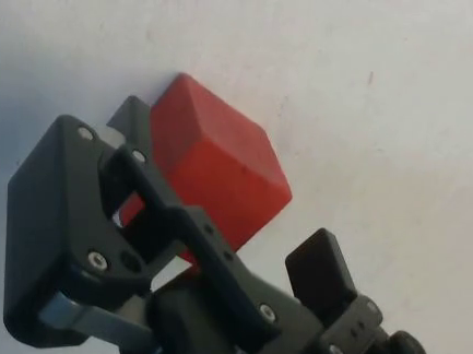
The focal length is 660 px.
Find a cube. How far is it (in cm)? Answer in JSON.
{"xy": [223, 164], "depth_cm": 23.7}
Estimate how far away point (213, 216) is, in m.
0.252
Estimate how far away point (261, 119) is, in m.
0.291
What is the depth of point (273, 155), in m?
0.273
